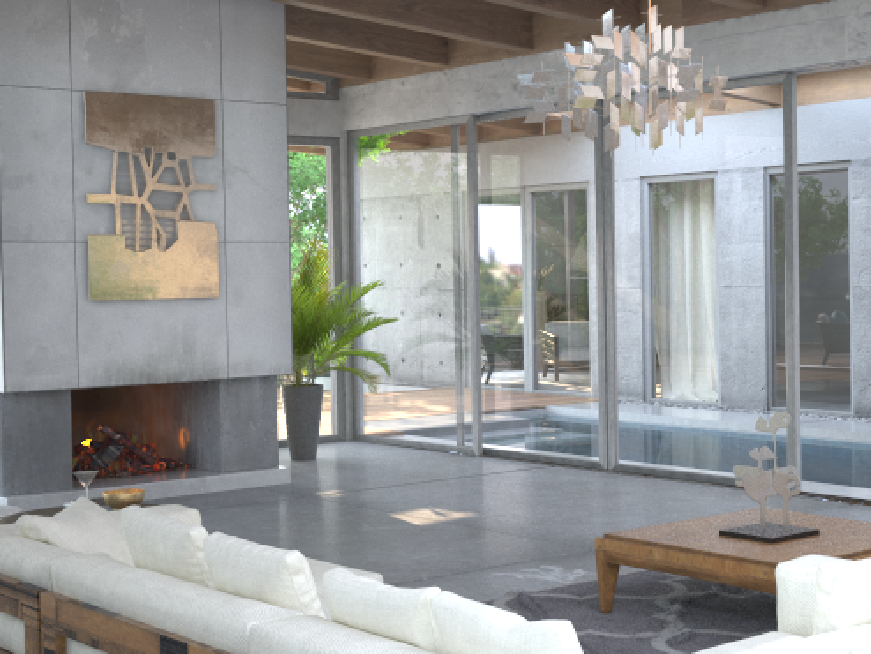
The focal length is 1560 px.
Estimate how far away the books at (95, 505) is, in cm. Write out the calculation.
Edges: (62, 509), (142, 506)
Physical size ~ 36.1 cm
Size in pixels = sqrt((142 - 62)**2 + (509 - 506)**2) = 80 px
Distance from the camera = focal length * physical size / size in pixels = 1560 * 36.1 / 80 = 704.0 cm
